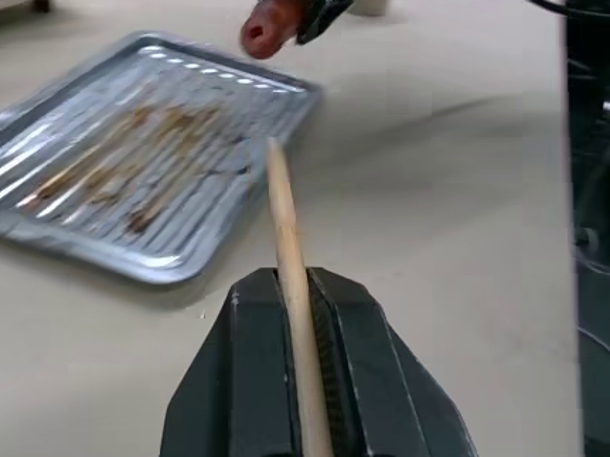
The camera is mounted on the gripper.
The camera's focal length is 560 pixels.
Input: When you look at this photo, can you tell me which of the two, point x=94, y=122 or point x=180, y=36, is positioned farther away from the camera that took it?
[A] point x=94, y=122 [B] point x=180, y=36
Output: [B] point x=180, y=36
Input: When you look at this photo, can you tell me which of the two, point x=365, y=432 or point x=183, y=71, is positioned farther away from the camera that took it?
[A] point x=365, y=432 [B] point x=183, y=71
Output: [B] point x=183, y=71
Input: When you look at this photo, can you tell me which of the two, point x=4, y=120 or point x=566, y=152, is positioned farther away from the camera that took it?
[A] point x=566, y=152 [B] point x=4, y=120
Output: [A] point x=566, y=152
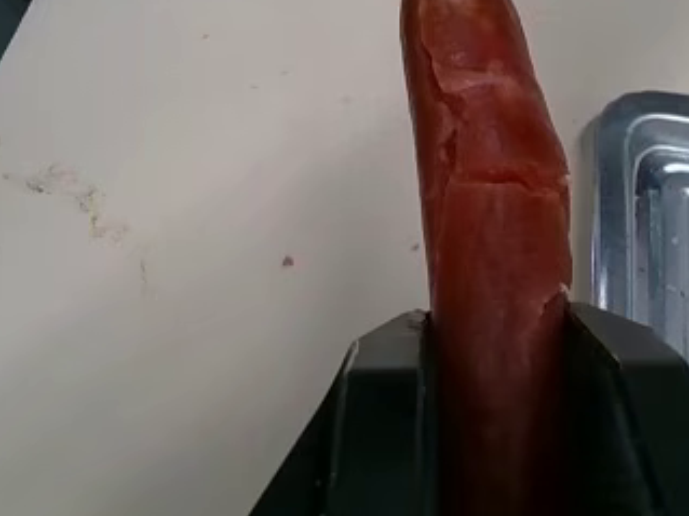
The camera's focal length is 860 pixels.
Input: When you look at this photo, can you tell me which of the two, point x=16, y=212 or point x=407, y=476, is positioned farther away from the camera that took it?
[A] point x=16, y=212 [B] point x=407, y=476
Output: [A] point x=16, y=212
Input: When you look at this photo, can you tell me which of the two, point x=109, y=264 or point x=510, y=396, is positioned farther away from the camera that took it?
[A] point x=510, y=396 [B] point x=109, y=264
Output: [B] point x=109, y=264
